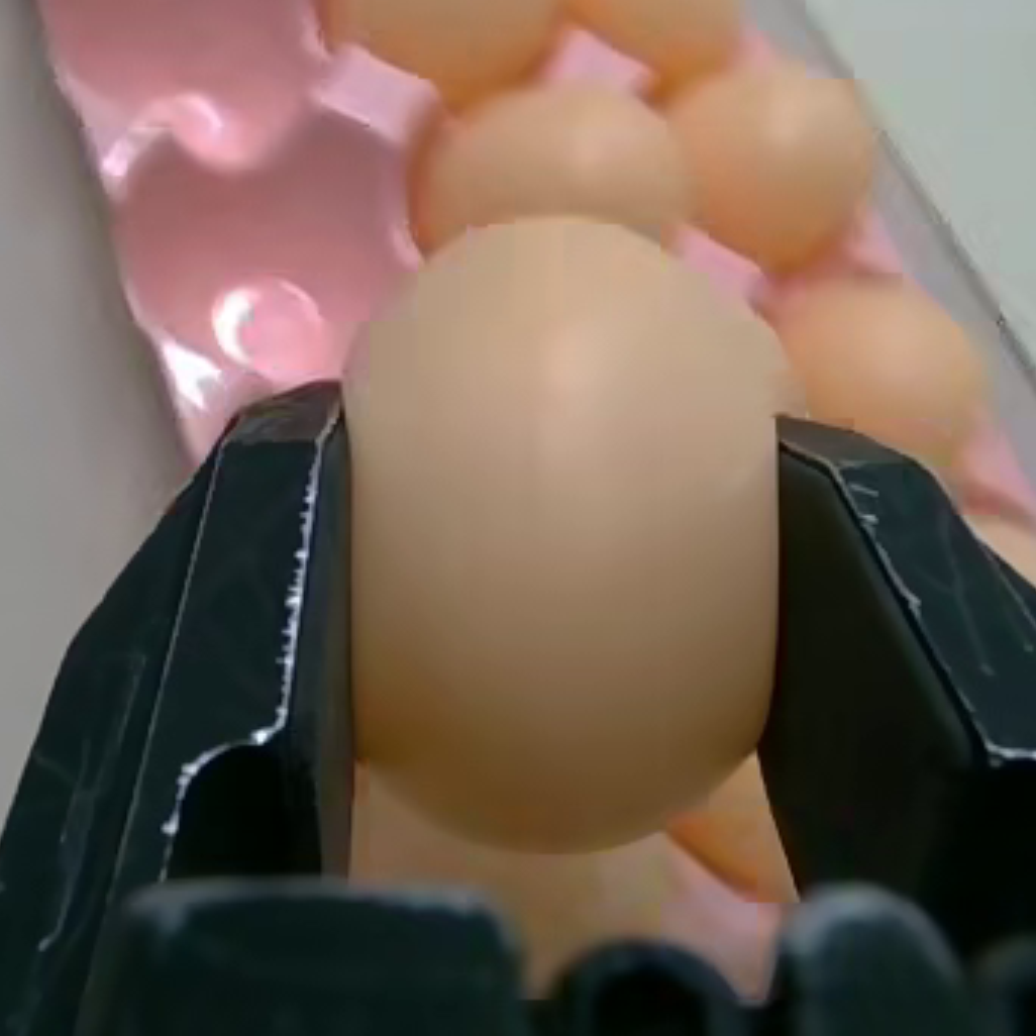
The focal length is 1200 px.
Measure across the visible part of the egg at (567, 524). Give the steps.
Physical span ~ 4.8 cm
Edge pixels: (567, 219), (567, 849)
Span in the image = 849 - 219 = 630 px
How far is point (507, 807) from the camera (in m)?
0.083
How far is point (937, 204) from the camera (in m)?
0.287
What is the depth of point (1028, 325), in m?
0.274
